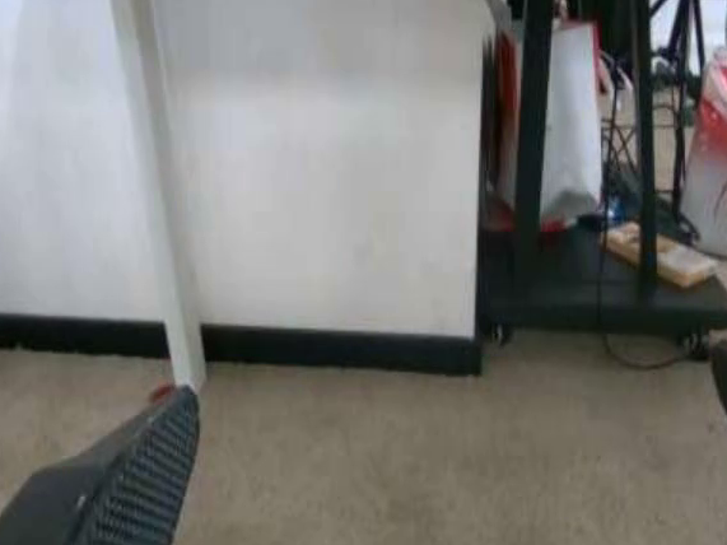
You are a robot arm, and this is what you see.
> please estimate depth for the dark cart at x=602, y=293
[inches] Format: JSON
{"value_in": 38.4}
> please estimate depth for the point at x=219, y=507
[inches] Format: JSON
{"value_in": 29.1}
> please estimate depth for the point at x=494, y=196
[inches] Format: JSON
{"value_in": 45.6}
